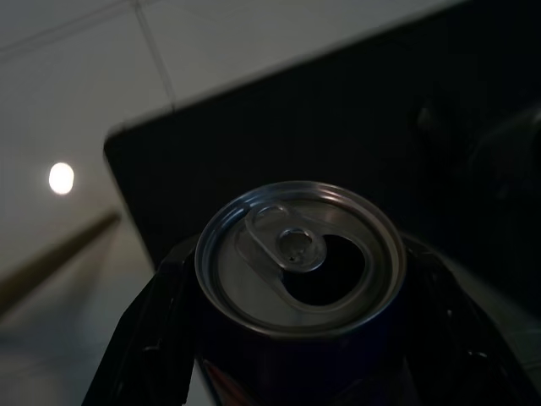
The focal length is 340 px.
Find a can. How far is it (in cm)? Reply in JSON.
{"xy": [301, 261], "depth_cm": 7.6}
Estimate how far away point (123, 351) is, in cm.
6.3
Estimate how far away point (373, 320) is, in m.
0.07
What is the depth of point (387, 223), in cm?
8.2
